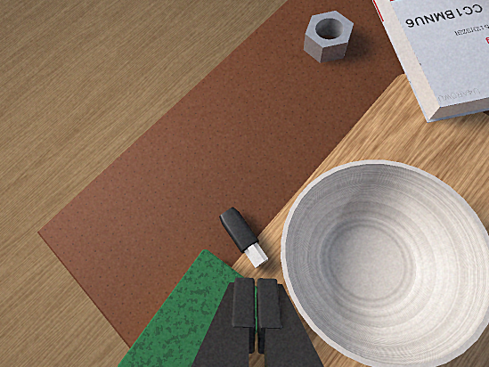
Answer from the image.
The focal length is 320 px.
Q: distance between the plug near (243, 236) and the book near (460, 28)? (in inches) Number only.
10
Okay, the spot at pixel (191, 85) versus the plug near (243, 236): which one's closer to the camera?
plug near (243, 236)
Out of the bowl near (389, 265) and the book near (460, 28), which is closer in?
bowl
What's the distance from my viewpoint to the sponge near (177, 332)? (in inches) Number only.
8
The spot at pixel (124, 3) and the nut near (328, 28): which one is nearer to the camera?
nut near (328, 28)
